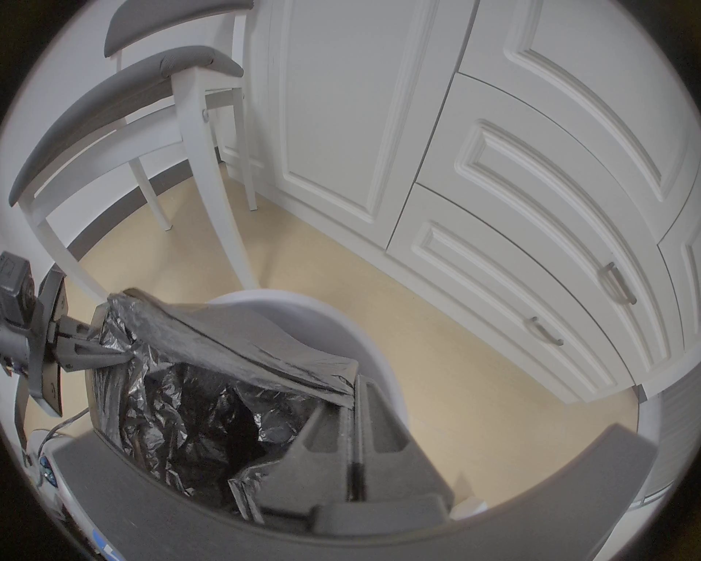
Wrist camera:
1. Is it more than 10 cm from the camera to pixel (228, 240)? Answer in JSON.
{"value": true}
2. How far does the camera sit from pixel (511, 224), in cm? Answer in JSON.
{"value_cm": 23.1}
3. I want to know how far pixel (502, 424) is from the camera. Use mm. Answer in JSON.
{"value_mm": 308}
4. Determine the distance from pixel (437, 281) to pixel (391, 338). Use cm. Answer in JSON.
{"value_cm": 16.5}
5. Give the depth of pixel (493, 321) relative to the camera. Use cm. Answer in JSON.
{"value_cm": 36.1}
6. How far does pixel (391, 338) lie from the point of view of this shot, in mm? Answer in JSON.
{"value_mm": 409}
